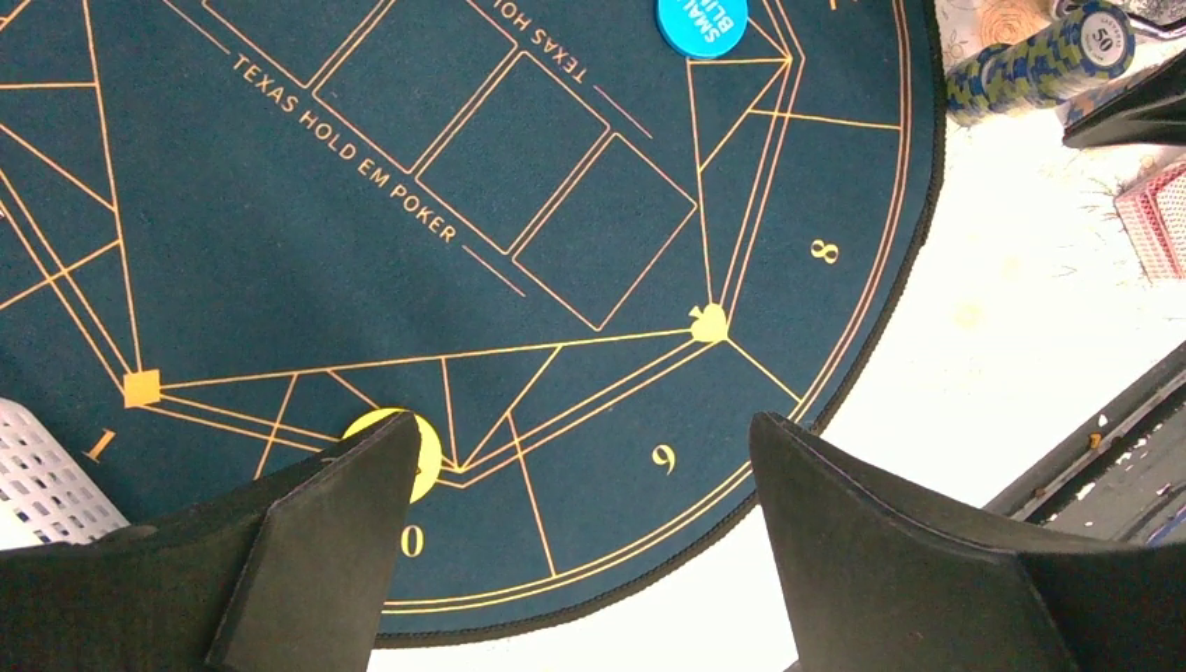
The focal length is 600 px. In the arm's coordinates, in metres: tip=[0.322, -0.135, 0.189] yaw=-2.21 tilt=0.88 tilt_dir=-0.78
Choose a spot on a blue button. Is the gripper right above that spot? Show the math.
Blue button: pixel (705, 34)
Where the gripper would land: (536, 375)
Error right in the picture ≈ 0.089 m
Error up in the picture ≈ 0.182 m
Picture right, in the arm's axes = (cos(yaw), sin(yaw)) = (cos(-2.21), sin(-2.21)) = (-0.597, -0.803)
Picture up, in the arm's axes = (-sin(yaw), cos(yaw)) = (0.803, -0.597)
Move = error right × picture right + error up × picture up = 0.089 × (-0.597, -0.803) + 0.182 × (0.803, -0.597) = (0.093, -0.180) m
Goal = tip + move = (0.322, -0.135) + (0.093, -0.180) = (0.415, -0.315) m
Length of the move = √(0.093² + (-0.180)²) = 0.203 m
Lined up (within 0.02 m)? 0.203 ≥ 0.02, so no
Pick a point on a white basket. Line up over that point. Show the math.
White basket: pixel (55, 500)
Where the gripper would land: (536, 375)
Error right in the picture ≈ -0.195 m
Error up in the picture ≈ -0.046 m
Picture right, in the arm's axes = (cos(yaw), sin(yaw)) = (cos(-2.21), sin(-2.21)) = (-0.597, -0.803)
Picture up, in the arm's axes = (-sin(yaw), cos(yaw)) = (0.803, -0.597)
Move = error right × picture right + error up × picture up = -0.195 × (-0.597, -0.803) + (-0.046) × (0.803, -0.597) = (0.079, 0.184) m
Goal = tip + move = (0.322, -0.135) + (0.079, 0.184) = (0.401, 0.049) m
Length of the move = √(0.079² + 0.184²) = 0.200 m
Lined up already (within 0.02 m)? 0.200 ≥ 0.02, so no
